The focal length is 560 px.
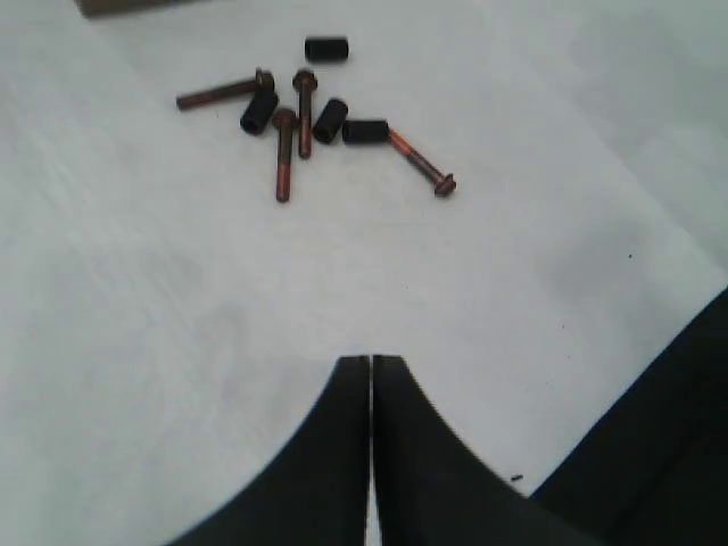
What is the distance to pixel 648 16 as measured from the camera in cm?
61.6

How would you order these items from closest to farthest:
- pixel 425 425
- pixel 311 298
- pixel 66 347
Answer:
pixel 425 425 < pixel 66 347 < pixel 311 298

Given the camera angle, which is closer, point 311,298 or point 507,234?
point 311,298

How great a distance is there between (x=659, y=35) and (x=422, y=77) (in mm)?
301

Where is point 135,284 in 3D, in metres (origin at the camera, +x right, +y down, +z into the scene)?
(-0.137, 0.022, 0.338)

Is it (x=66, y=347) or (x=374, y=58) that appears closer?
(x=66, y=347)

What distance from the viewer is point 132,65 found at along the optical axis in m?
0.409

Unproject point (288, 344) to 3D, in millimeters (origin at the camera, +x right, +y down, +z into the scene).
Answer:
(-47, 58, 345)

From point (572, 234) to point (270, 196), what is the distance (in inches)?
9.34

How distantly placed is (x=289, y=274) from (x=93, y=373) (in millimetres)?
125

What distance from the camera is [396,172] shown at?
0.429 meters

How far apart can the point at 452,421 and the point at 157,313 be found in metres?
0.190

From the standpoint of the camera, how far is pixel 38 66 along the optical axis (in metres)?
0.388

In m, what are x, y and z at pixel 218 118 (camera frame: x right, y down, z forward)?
(-0.106, -0.094, 0.408)

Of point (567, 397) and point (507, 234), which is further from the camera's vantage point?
point (507, 234)

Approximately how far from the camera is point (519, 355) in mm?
382

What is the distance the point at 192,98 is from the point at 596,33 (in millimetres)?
413

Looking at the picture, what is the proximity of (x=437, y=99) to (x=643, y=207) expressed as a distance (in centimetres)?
19.6

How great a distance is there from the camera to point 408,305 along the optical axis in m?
0.379

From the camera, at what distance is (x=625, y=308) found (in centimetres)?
42.4

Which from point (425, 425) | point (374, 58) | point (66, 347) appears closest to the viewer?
point (425, 425)

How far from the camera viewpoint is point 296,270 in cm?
36.9

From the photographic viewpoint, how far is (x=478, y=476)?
7.3 cm
